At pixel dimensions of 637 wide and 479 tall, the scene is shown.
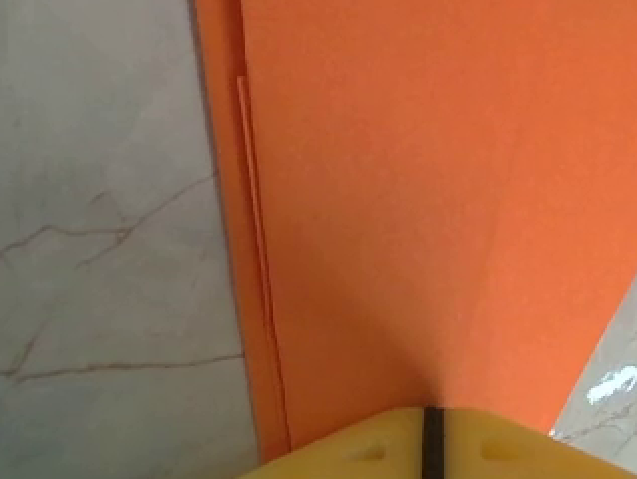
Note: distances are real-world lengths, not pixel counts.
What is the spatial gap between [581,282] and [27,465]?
67mm

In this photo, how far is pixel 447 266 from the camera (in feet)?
0.289

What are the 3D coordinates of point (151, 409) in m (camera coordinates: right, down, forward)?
(-0.015, 0.016, 0.078)

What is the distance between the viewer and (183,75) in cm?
7.0

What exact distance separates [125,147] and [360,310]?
0.030 metres

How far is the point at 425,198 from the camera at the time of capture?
8.4 centimetres

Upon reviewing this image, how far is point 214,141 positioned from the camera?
7.3 cm

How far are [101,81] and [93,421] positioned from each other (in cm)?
3.0

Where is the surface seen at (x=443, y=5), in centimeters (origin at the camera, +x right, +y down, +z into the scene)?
(1.3, -2.4, 7.9)

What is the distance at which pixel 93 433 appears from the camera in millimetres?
76

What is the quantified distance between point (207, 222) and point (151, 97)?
1.3cm

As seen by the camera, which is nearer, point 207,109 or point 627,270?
point 207,109

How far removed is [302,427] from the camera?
0.086m

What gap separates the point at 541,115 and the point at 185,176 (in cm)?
4.2

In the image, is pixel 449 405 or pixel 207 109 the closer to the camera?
pixel 207 109

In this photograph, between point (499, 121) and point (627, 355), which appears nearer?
point (499, 121)

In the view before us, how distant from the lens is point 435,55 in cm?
8.0

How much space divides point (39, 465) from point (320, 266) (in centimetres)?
3.0

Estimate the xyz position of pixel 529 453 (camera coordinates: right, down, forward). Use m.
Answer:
(0.021, 0.021, 0.078)

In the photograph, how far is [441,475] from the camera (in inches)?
3.03

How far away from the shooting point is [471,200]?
87 mm
